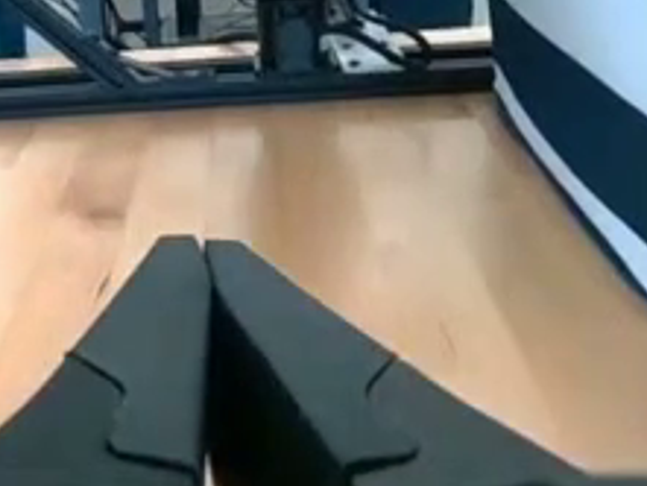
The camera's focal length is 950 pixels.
**Question:** which of the spot at (578, 390) and the spot at (92, 144) does the camera see from farther away
**Answer:** The spot at (92, 144).

**Question:** How much distance lies between the spot at (92, 144) and the spot at (300, 77), point to point? I need it in cm. Say it as you would aloud.
**Answer:** Eighteen centimetres.

**Question:** What distance is the spot at (478, 147) from the camera at? I need it in cm. Say it as you would aloud.
**Answer:** Sixty-eight centimetres.

**Question:** Quick one: how much further out is the spot at (300, 77) than the spot at (16, 165)? I need it in cm. Say it as you would aloud.
**Answer:** Ten centimetres.

**Question:** How far apart are the spot at (150, 109) and the spot at (16, 165) in real space, point to point? I need it in cm. Say it as you would aloud.
**Answer:** Fifteen centimetres.

**Question:** Estimate the camera's range to the spot at (150, 109). I need it in cm. Say it as you would aloud.
**Answer:** Seventy-eight centimetres.

**Question:** How far back from the lens is the spot at (446, 39)? I need it in cm. Say it as you would aloud.
**Answer:** Eighty-five centimetres.

**Question:** What distance is there between the spot at (446, 39) and the spot at (578, 390)? I need it in cm. Say it as you would aloud.
**Answer:** Forty-nine centimetres.

